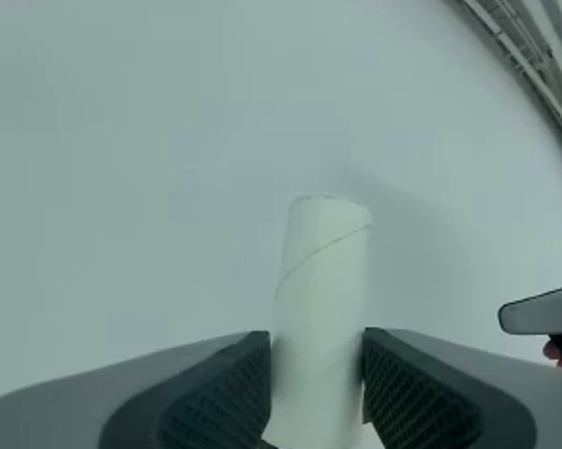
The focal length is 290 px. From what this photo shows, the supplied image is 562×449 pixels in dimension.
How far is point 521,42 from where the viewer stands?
1.18 meters

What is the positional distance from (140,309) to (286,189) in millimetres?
215

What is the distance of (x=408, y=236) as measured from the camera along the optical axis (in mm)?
465

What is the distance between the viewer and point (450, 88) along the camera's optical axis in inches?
27.11

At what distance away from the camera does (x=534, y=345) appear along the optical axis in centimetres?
70.2

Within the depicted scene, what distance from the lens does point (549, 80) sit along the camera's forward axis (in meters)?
1.41

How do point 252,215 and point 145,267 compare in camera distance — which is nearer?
point 145,267

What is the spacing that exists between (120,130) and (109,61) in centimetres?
8.9

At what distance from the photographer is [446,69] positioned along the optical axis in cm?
70.9

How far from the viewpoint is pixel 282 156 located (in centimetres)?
37.1

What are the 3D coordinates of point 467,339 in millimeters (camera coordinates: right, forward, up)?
(378, 509, -252)

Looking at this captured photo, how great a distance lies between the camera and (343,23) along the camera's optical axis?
500 millimetres

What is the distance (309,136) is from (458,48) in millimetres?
902

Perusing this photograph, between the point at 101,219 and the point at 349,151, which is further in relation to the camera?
the point at 349,151

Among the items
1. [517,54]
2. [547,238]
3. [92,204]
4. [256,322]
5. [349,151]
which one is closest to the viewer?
[92,204]

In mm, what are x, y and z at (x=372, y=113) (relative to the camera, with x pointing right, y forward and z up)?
(165, 479, 203)

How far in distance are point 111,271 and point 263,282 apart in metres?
0.16

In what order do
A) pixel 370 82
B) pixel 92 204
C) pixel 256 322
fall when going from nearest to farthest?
pixel 92 204 < pixel 256 322 < pixel 370 82

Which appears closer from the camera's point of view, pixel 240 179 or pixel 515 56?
pixel 240 179

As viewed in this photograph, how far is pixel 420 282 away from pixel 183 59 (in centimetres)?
49.7

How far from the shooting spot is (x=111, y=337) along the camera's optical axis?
25.0 centimetres

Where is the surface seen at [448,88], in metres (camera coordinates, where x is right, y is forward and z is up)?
(0.478, 0.681, 0.389)

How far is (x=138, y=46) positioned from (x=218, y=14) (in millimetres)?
138
